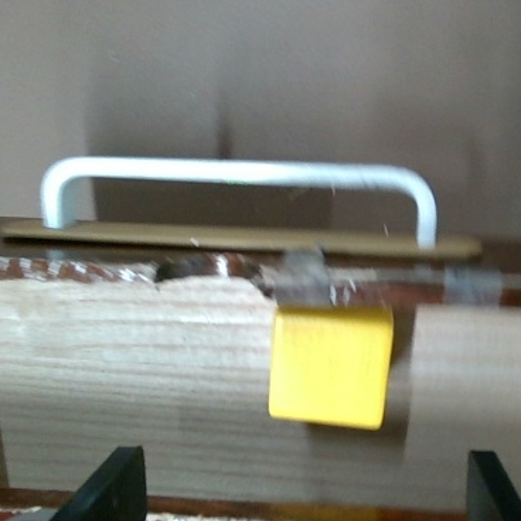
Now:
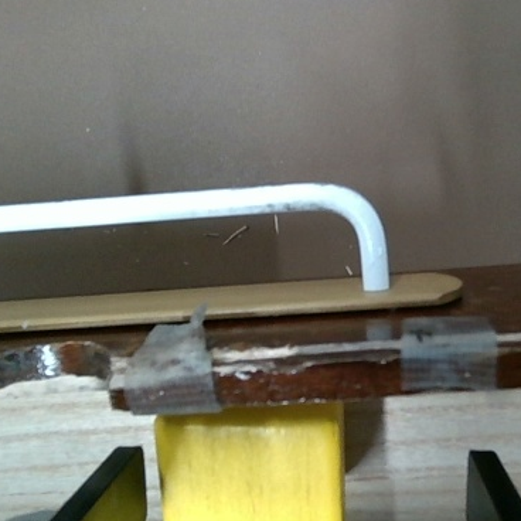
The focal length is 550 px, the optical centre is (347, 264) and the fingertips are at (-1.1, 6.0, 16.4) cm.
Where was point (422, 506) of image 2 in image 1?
[430, 403]
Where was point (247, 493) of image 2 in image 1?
[328, 364]
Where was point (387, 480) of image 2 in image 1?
[408, 382]
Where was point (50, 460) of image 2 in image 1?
[170, 341]
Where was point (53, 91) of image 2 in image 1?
[167, 60]
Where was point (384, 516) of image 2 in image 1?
[403, 405]
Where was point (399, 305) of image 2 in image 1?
[442, 257]
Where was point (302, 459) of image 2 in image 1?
[367, 346]
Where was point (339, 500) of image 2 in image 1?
[386, 376]
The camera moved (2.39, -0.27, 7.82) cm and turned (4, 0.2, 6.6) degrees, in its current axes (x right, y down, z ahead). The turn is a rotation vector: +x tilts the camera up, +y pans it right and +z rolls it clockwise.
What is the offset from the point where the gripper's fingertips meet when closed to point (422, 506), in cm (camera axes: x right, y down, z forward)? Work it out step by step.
In image 1: (430, 403)
Lens distortion: small
Corrected for the turn = (430, 403) rotated by (-4, -0.2, -6.6) degrees = (448, 434)
Parallax in y = 434 - 506 = -72 px
Pixels from centre = 434 - 264 = 170 px
Depth = (focal length × move down - pixels from centre × move ahead) / parallax = (550 × (-0.27) - 170 × 7.82) / (-72) = (-148.5 - 1329.4) / (-72) = -1477.9 / (-72) = 20.5 cm
Right of the camera = (x - centre x) × depth / focal length = (422 - 347) × 20.5 / 550 = 2.8 cm
Down from the camera = (y - centre y) × depth / focal length = (506 - 264) × 20.5 / 550 = 9.0 cm
Offset = (right, down, depth) - fingertips = (2.8, 9.0, 20.5) - (-1.1, 6.0, 16.4) = (3.9, 3.0, 4.1) cm
Is that point where the fingertips would close? no
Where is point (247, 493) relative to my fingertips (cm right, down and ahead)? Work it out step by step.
In image 1: (328, 364)
Lens distortion: small
Corrected for the turn = (328, 364) rotated by (-4, -0.2, -6.6) degrees = (340, 406)
Parallax in x = 340 - 247 = 93 px
Pixels from centre = 340 - 347 = -7 px
Depth = (focal length × move right - pixels from centre × move ahead) / parallax = (550 × 2.39 - (-7) × 7.82) / 93 = (1314.5 - (-54.74)) / 93 = 1369.24 / 93 = 14.7 cm
Right of the camera = (x - centre x) × depth / focal length = (247 - 347) × 14.7 / 550 = -2.7 cm
Down from the camera = (y - centre y) × depth / focal length = (493 - 264) × 14.7 / 550 = 6.1 cm
Offset = (right, down, depth) - fingertips = (-2.7, 6.1, 14.7) - (-1.1, 6.0, 16.4) = (-1.6, 0.1, -1.7) cm
Is that point where the fingertips would close? yes
